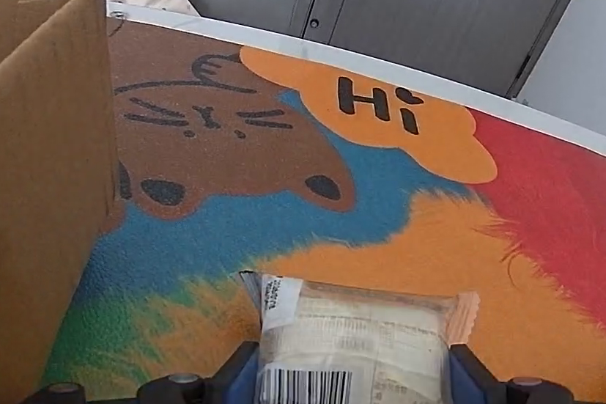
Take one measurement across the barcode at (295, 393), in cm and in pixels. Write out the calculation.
Actual span ~ 2.2 cm
Opposite edges: (259, 391), (349, 396)
Span in the image = sqrt((349 - 259)**2 + (396 - 391)**2) = 90 px
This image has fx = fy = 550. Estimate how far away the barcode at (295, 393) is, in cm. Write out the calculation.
Distance = focal length * actual span / span in the image = 550 * 2.2 / 90 = 13.4 cm
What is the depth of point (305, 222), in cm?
23.1
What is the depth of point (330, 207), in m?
0.24
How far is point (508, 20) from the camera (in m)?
1.74
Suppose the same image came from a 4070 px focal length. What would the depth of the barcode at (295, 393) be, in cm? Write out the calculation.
Distance = focal length * actual span / span in the image = 4070 * 2.2 / 90 = 99.5 cm
